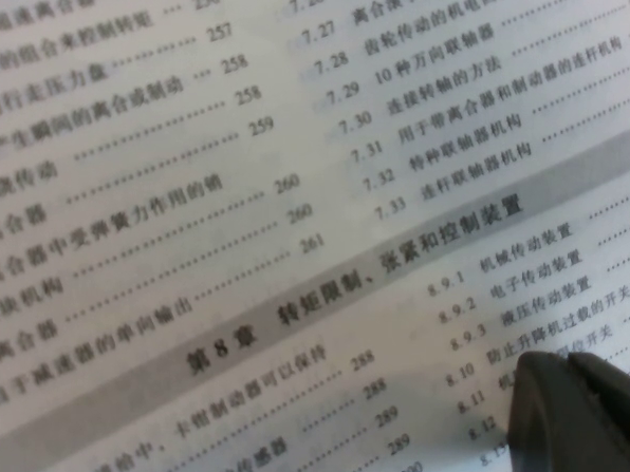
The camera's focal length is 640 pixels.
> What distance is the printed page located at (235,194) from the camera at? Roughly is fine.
13 centimetres
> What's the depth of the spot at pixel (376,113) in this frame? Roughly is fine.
14 centimetres
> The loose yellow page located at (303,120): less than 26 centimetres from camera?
not in view
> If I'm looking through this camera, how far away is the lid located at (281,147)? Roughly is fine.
lid not found
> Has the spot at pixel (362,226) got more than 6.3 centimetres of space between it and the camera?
yes
